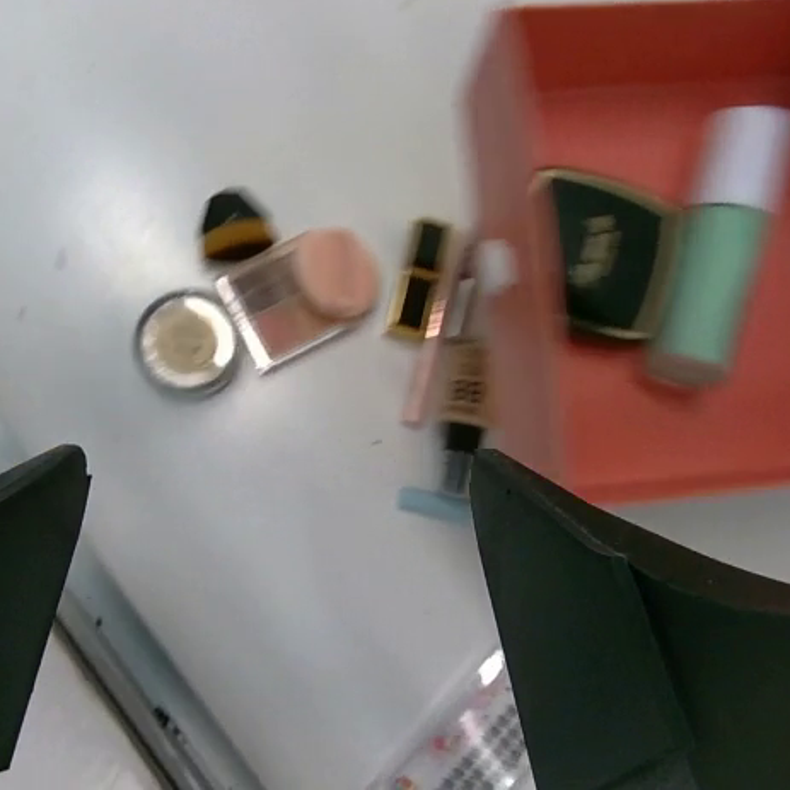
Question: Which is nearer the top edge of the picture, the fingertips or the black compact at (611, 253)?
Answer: The black compact at (611, 253) is closer to the top edge than the fingertips.

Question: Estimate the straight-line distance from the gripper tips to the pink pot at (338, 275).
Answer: Close to 26.9 cm.

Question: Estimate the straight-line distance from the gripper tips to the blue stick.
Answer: Close to 27.4 cm.

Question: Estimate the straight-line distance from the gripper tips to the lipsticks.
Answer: Close to 28.5 cm.

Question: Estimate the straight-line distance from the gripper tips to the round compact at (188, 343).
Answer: Close to 24.9 cm.

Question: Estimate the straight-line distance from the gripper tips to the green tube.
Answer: Close to 21.2 cm.

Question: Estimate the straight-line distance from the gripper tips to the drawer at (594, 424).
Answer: Close to 18.3 cm.

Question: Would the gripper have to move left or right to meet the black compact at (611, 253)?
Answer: Right, that's it.

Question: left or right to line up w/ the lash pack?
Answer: Hmm, right.

